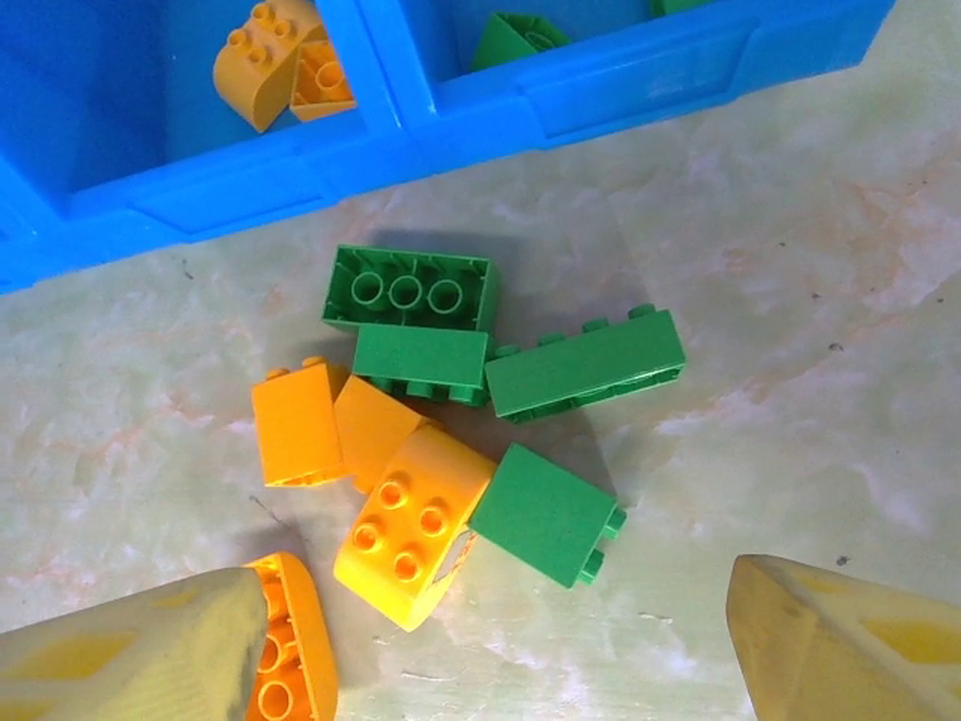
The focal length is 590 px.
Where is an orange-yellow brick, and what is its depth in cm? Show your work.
Position in the image: (401, 555)
Edge pixels: (372, 604), (465, 446)
Size in pixels = sqrt((465 - 372)**2 + (604 - 446)**2) = 183 px
True size ~ 5.9 cm
Depth = focal length * true size / size in pixels = 590 * 5.9 / 183 = 19.0 cm
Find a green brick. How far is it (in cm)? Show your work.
Position in the image: (538, 511)
Edge pixels: (488, 485), (596, 545)
Size in pixels = sqrt((596 - 488)**2 + (545 - 485)**2) = 124 px
True size ~ 3.9 cm
Depth = focal length * true size / size in pixels = 590 * 3.9 / 124 = 18.6 cm
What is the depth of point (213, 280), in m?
0.27
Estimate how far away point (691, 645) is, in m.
0.20
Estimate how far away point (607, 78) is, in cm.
18.9
